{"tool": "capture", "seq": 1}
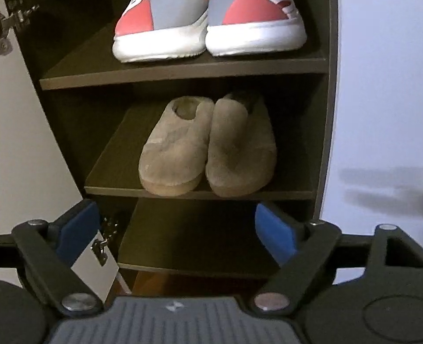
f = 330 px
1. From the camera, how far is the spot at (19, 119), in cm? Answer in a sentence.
The distance from the camera to the spot at (19, 119) comes out to 34.3 cm.
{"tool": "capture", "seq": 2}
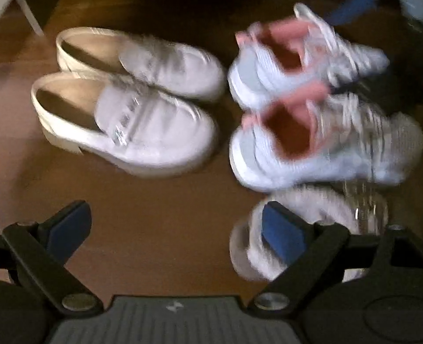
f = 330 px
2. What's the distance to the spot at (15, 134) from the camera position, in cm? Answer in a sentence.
Measured from the camera, the spot at (15, 134) is 43.1 cm away.
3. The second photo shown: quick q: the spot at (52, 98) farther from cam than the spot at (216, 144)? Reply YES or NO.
NO
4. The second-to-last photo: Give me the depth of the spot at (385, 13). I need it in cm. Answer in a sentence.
The distance between the lens and the spot at (385, 13) is 22.6 cm.
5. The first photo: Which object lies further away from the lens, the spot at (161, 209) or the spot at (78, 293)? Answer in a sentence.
Of the two, the spot at (161, 209) and the spot at (78, 293), the farther is the spot at (161, 209).
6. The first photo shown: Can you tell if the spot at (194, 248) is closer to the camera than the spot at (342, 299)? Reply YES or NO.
NO
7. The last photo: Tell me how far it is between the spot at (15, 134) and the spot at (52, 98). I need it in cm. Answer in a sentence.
The segment joining the spot at (15, 134) and the spot at (52, 98) has a length of 14.4 cm.
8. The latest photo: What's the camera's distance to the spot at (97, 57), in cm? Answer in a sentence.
The z-distance from the camera to the spot at (97, 57) is 37.9 cm.
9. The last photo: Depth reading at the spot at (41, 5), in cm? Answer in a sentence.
Seen from the camera, the spot at (41, 5) lies at a depth of 47.5 cm.
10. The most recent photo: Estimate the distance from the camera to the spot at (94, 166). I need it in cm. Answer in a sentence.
The camera sees the spot at (94, 166) at a depth of 41.1 cm.
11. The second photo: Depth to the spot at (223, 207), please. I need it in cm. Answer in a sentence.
As far as I can tell, the spot at (223, 207) is 38.9 cm from the camera.
